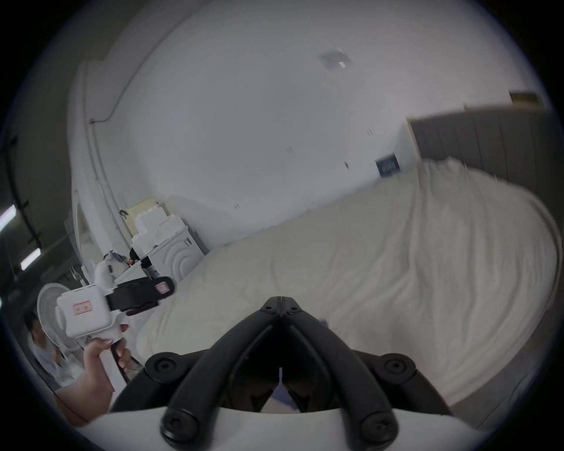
the surface at (208,226) or the surface at (223,171) nearer camera	The surface at (223,171)
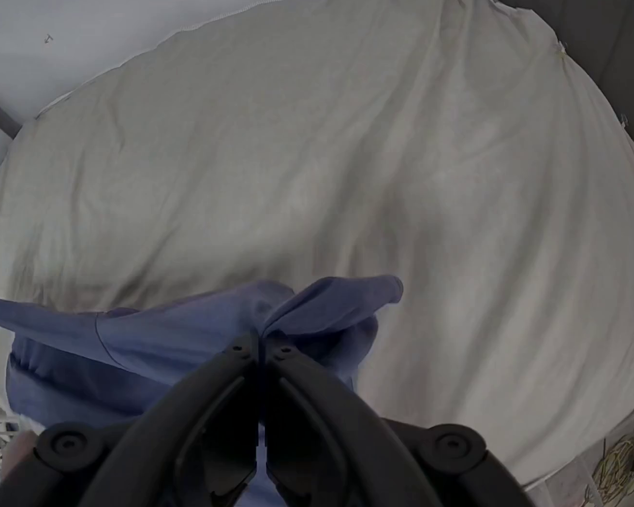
the surface at (235,40) or the surface at (281,230) nearer camera	The surface at (281,230)
